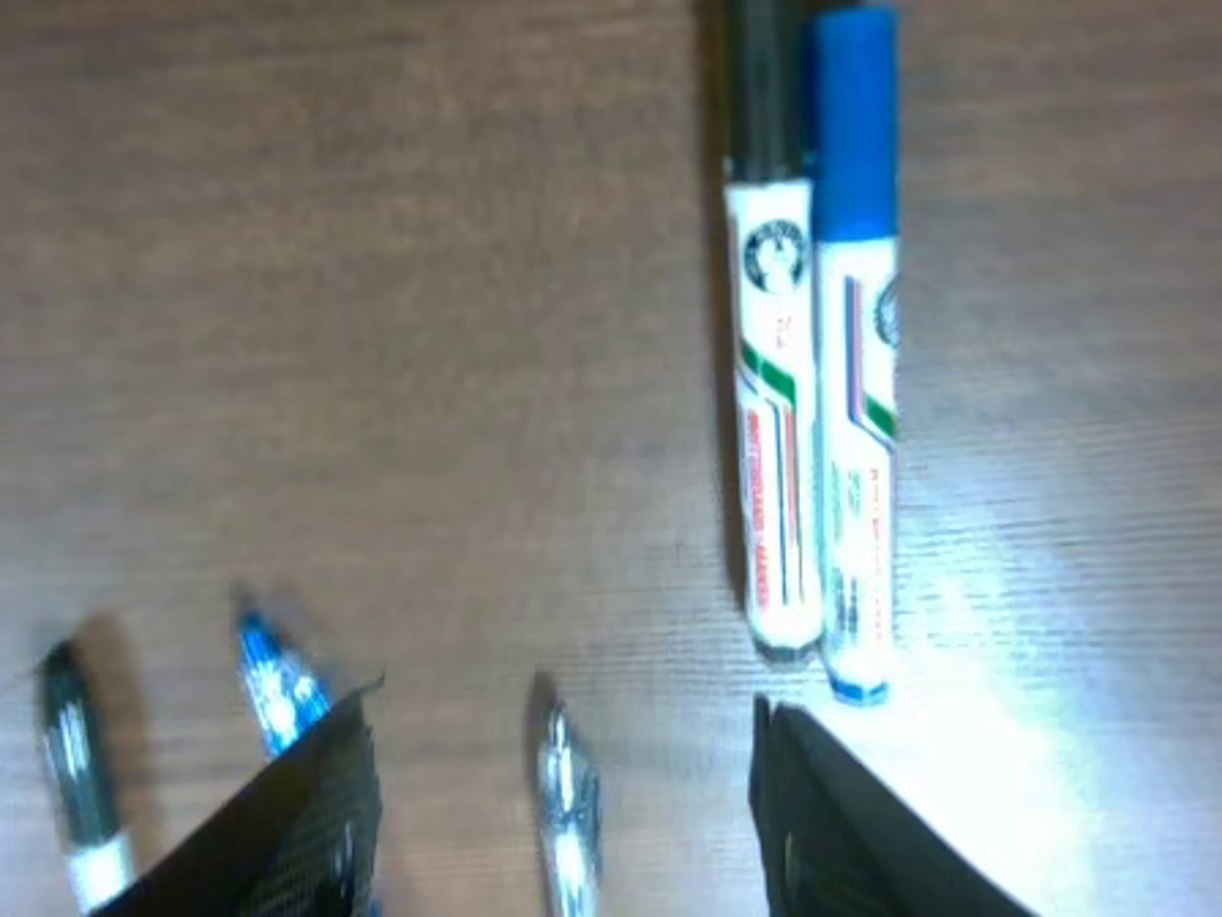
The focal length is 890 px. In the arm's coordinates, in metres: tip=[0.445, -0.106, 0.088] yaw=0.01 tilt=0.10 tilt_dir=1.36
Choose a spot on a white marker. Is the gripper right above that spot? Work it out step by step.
White marker: at (762, 15)
Going straight down, the gripper lands at: (562, 438)
Gap right in the picture: about 0.033 m
Gap up in the picture: about 0.081 m
Picture right, in the arm's axes = (cos(yaw), sin(yaw)) = (cos(0.01), sin(0.01)) = (1.000, 0.010)
Picture up, in the arm's axes = (-sin(yaw), cos(yaw)) = (-0.010, 1.000)
Move = gap right * picture right + gap up * picture up = 0.033 * (1.000, 0.010) + 0.081 * (-0.010, 1.000) = (0.032, 0.081) m
New position = tip + move = (0.445, -0.106) + (0.032, 0.081) = (0.477, -0.025) m
Distance to move = sqrt(0.032^2 + 0.081^2) = 0.087 m
Lined up (within 0.02 m)? 0.087 >= 0.02, so no
